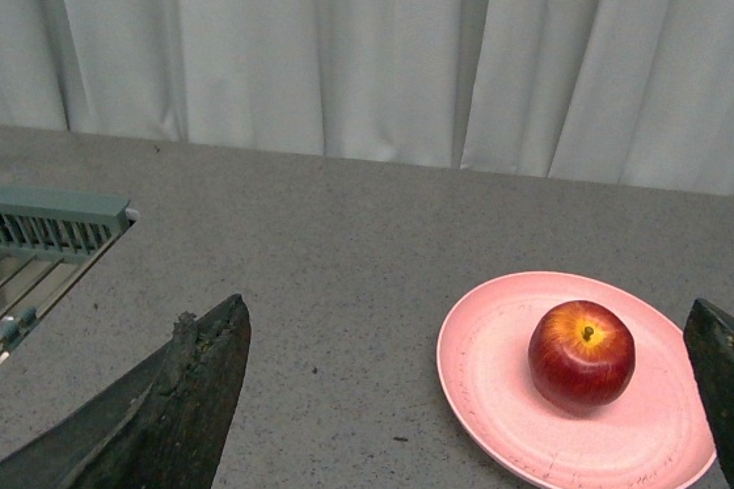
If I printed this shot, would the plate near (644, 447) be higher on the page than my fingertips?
No.
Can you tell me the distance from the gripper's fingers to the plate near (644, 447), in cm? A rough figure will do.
That's about 37 cm.
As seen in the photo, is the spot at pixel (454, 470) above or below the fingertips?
In the photo, the spot at pixel (454, 470) is below the fingertips.
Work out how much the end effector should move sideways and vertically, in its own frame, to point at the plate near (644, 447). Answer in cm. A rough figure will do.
Move 16 cm right and 28 cm down.
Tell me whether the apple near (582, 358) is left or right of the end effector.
I'd say right.
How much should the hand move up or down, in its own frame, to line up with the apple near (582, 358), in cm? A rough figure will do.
Move 21 cm down.
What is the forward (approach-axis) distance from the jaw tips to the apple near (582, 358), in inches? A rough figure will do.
8 in more.
